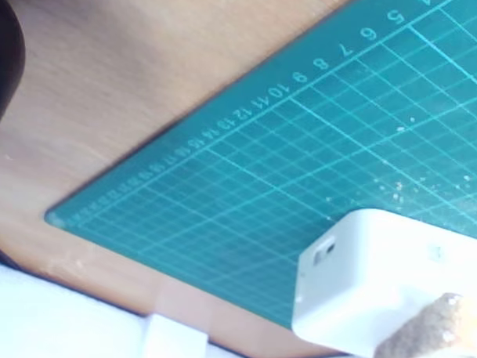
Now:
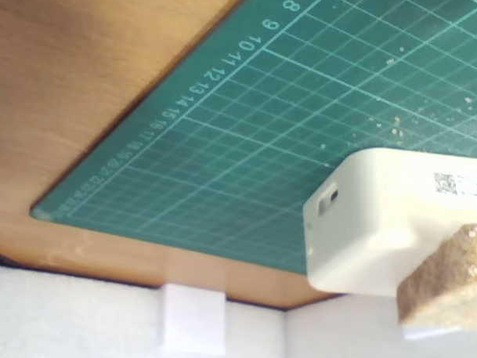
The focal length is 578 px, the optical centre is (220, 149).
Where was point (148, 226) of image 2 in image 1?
[151, 249]
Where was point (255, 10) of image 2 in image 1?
[288, 62]
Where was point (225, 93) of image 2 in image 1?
[248, 133]
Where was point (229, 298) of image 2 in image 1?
[210, 341]
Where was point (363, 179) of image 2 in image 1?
[360, 235]
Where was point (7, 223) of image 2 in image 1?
[20, 224]
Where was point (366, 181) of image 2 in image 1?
[363, 238]
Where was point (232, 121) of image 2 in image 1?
[249, 160]
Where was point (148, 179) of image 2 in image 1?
[161, 202]
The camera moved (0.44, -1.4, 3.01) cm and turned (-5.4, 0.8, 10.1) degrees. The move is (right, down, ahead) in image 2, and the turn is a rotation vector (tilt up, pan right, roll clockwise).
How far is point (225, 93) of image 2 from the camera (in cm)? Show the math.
In image 1: (248, 133)
Lens distortion: small
Without the rotation = (248, 133) rotated by (5.4, -0.8, -10.1) degrees = (232, 74)
Disparity in y = 74 - 93 = -19 px
Pixels from centre = 74 - 149 = -75 px
Depth = (focal length * move down - pixels from centre * move ahead) / disparity = (578 * (-1.4) - (-75) * 3.01) / (-19) = (-809.2 - (-225.75)) / (-19) = -583.45 / (-19) = 30.7 cm
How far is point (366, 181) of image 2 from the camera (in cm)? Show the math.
In image 1: (363, 238)
Lens distortion: small
Without the rotation = (363, 238) rotated by (5.4, -0.8, -10.1) degrees = (362, 158)
Disparity in y = 158 - 181 = -23 px
Pixels from centre = 158 - 149 = 9 px
Depth = (focal length * move down - pixels from centre * move ahead) / disparity = (578 * (-1.4) - 9 * 3.01) / (-23) = (-809.2 - 27.09) / (-23) = -836.29 / (-23) = 36.4 cm
